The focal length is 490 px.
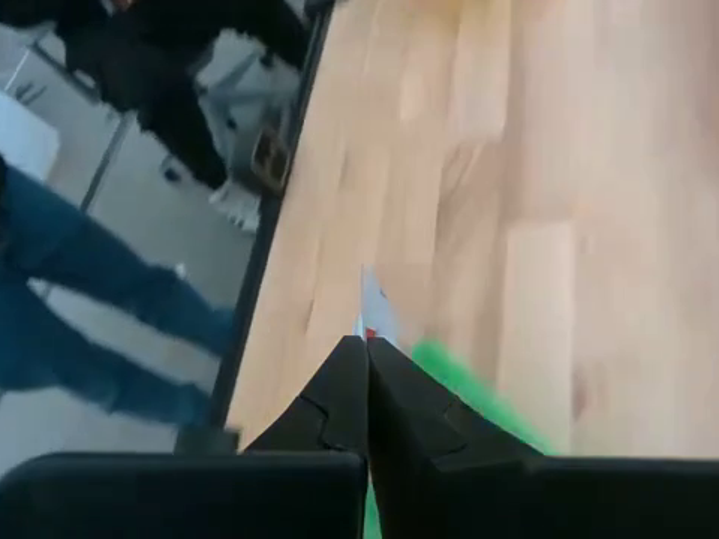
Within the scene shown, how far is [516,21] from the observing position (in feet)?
1.394

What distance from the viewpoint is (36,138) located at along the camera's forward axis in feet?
8.158

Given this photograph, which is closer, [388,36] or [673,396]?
[673,396]

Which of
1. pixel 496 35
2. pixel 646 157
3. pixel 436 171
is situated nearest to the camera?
pixel 646 157

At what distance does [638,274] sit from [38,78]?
12.932 feet

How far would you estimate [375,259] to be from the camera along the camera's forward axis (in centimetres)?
37.9

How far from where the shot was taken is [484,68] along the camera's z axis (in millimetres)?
418

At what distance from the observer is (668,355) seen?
0.897 feet

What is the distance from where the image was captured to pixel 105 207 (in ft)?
6.834

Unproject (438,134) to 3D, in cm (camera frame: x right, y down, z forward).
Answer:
(6.4, -11.2, 40.7)

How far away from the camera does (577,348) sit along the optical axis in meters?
0.293

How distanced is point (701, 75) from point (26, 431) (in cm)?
208.9

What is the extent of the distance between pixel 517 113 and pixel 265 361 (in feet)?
0.904

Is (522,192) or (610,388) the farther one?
(522,192)

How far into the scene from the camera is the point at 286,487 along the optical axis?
35mm

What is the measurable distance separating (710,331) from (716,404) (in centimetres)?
3.9

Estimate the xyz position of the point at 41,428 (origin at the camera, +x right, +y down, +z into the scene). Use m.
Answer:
(-1.143, 0.573, 1.644)

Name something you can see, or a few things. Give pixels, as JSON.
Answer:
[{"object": "green basket", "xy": [456, 387]}]
